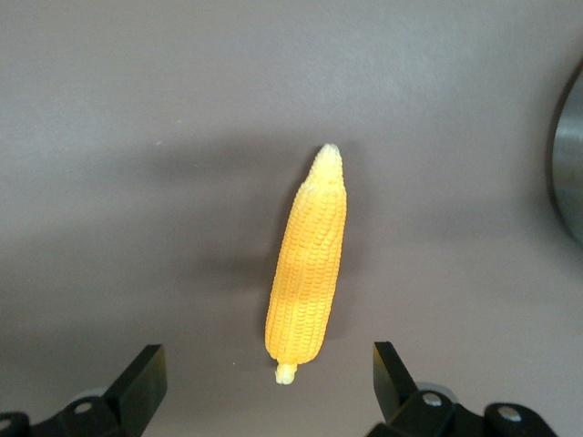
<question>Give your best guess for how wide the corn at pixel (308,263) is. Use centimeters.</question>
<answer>Around 4.6 cm across.</answer>
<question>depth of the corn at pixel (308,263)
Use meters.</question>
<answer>0.262 m.</answer>
